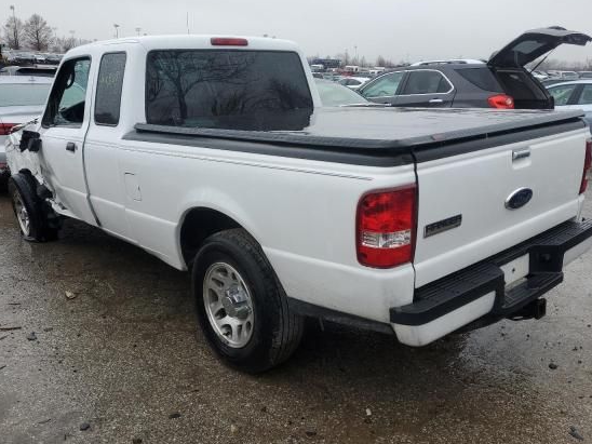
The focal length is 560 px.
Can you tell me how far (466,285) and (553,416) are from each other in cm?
93

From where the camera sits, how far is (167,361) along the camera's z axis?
3.52 m

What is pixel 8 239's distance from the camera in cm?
619

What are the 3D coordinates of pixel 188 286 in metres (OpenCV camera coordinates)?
(-0.91, 0.55, 4.76)

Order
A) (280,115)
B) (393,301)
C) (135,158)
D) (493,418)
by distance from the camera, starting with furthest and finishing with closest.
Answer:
1. (280,115)
2. (135,158)
3. (493,418)
4. (393,301)

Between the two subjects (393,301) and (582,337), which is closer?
(393,301)

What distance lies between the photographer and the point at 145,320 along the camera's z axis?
163 inches

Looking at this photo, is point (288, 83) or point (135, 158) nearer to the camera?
point (135, 158)

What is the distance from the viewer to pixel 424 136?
95.3 inches

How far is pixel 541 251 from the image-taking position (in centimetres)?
308

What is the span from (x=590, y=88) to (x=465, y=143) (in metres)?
9.82

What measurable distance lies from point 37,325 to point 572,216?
3.71 meters

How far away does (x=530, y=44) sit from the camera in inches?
278

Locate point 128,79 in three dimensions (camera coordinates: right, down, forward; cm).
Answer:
(-116, -98, 390)

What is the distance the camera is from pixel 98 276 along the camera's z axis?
5.04 metres

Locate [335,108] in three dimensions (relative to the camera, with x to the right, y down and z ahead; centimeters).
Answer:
(35, -101, 502)

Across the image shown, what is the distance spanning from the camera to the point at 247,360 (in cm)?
320

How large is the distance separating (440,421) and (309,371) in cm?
84

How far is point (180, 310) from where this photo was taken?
4288 mm

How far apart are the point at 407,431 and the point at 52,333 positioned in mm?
2553

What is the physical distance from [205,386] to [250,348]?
1.21ft

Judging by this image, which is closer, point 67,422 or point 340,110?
point 67,422

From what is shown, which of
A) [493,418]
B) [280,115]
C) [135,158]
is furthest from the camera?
[280,115]
